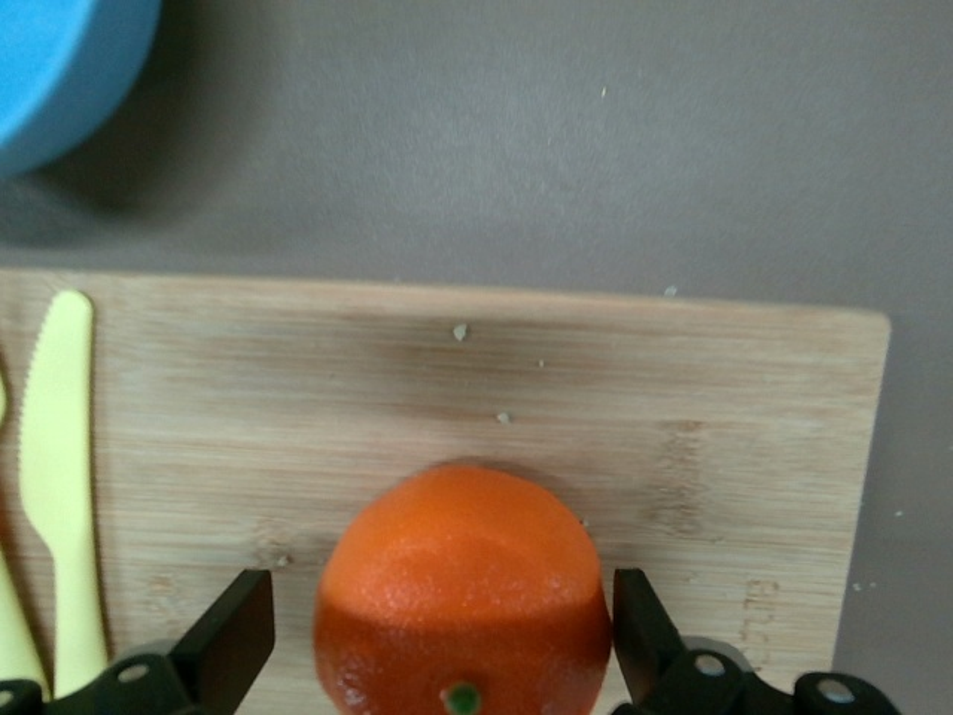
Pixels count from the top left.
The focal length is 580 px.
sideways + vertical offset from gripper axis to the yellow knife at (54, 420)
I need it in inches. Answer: Left 4.6 in / up 1.8 in
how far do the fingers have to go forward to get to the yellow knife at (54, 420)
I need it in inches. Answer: 0.4 in
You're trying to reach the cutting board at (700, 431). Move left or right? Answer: Right
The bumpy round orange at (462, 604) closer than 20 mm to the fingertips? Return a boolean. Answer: False
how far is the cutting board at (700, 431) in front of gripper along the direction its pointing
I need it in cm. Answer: 1.0 cm
